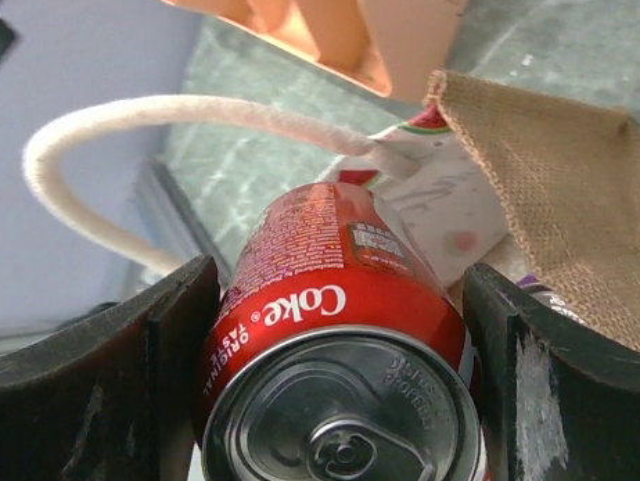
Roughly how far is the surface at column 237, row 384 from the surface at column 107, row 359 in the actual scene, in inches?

roughly 1.0 in

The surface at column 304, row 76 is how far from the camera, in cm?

It's about 47.6 cm away.

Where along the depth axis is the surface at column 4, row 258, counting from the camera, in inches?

The camera is 28.4 in from the surface at column 4, row 258.

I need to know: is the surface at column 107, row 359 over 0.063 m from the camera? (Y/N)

Y

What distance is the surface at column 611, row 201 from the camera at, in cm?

Its depth is about 20.8 cm.

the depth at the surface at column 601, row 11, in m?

The camera is 0.273 m from the surface at column 601, row 11.

